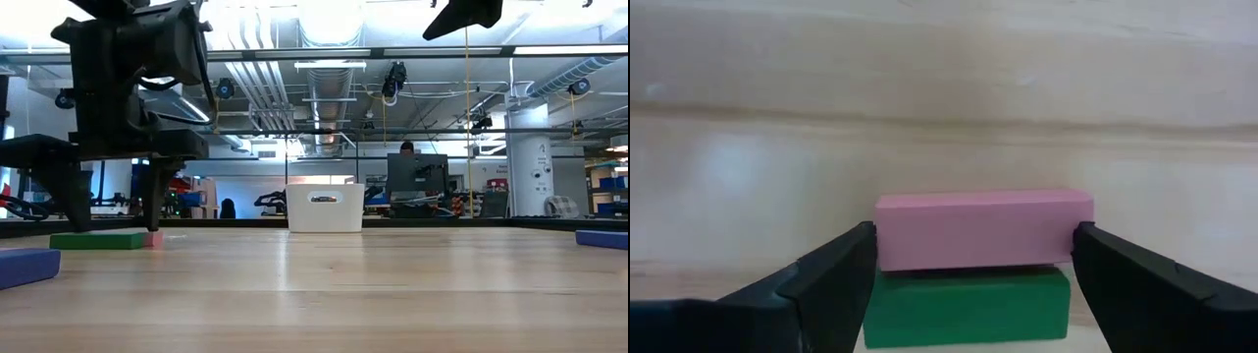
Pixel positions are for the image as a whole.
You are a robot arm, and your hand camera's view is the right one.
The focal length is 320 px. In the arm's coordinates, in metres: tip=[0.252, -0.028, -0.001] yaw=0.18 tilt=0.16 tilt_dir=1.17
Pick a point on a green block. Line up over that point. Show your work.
Green block: pixel (963, 306)
Spot straight below the gripper: (976, 234)
Offset right in the picture ≈ -0.004 m
Offset up in the picture ≈ -0.025 m
Picture right, in the arm's axes = (cos(yaw), sin(yaw)) = (cos(0.18), sin(0.18)) = (0.984, 0.179)
Picture up, in the arm's axes = (-sin(yaw), cos(yaw)) = (-0.179, 0.984)
Move = offset right × picture right + offset up × picture up = -0.004 × (0.984, 0.179) + (-0.025) × (-0.179, 0.984) = (0.001, -0.025) m
Goal = tip + move = (0.252, -0.028) + (0.001, -0.025) = (0.253, -0.053) m
Distance to move = √(0.001² + (-0.025)²) = 0.025 m
Lined up before the move (within 0.02 m)? 0.025 ≥ 0.02, so no
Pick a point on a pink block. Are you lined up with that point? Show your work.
Pink block: pixel (983, 228)
Spot straight below the gripper: (976, 234)
Offset right in the picture ≈ 0.001 m
Offset up in the picture ≈ 0.004 m
Picture right, in the arm's axes = (cos(yaw), sin(yaw)) = (cos(0.18), sin(0.18)) = (0.984, 0.179)
Picture up, in the arm's axes = (-sin(yaw), cos(yaw)) = (-0.179, 0.984)
Move = offset right × picture right + offset up × picture up = 0.001 × (0.984, 0.179) + 0.004 × (-0.179, 0.984) = (0.000, 0.004) m
Goal = tip + move = (0.252, -0.028) + (0.000, 0.004) = (0.252, -0.024) m
Distance to move = √(0.000² + 0.004²) = 0.004 m
Lined up (within 0.02 m)? 0.004 < 0.02, so yes
